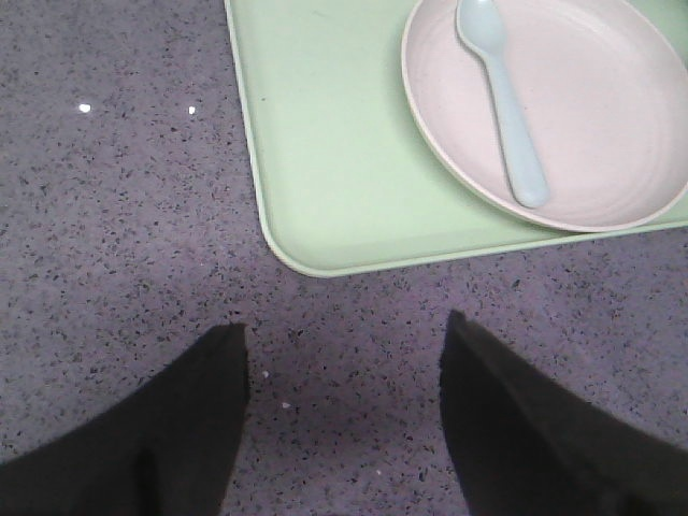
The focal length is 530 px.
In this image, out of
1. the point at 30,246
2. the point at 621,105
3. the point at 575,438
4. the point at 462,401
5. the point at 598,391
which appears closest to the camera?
the point at 575,438

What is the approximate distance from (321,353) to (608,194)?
0.661 feet

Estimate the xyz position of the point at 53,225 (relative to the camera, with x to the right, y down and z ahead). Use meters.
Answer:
(-0.147, -0.005, 0.268)

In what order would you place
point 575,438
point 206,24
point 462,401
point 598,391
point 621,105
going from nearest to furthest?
1. point 575,438
2. point 462,401
3. point 598,391
4. point 206,24
5. point 621,105

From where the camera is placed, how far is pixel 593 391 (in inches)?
11.27

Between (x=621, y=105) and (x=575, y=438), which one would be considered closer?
(x=575, y=438)

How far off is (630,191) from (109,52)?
325 millimetres

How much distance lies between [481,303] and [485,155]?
3.62 inches

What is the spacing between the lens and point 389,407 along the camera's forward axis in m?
0.27

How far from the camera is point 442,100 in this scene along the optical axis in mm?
333

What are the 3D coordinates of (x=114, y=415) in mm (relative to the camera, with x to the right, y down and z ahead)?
(-34, 27, 78)

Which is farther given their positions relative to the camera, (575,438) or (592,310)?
(592,310)

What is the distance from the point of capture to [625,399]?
11.32 inches

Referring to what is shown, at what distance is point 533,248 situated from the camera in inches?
12.35

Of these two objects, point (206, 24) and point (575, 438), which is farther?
point (206, 24)

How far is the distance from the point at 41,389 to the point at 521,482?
23.1 centimetres

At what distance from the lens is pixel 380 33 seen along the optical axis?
352 millimetres

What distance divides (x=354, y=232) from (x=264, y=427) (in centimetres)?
11.1

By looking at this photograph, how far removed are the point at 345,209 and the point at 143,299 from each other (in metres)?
0.12

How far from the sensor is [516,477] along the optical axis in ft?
0.26

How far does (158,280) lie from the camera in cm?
26.7

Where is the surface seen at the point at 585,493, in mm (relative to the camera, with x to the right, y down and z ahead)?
(28, 31, 63)

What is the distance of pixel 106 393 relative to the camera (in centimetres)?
24.3
